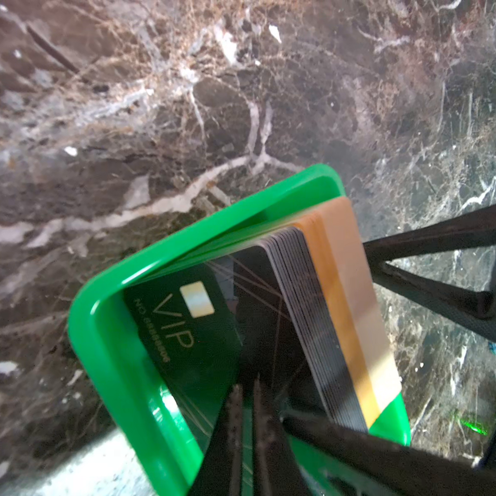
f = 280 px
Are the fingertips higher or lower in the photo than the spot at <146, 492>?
higher

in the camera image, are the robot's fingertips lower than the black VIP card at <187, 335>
yes

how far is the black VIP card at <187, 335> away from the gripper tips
2.8 centimetres

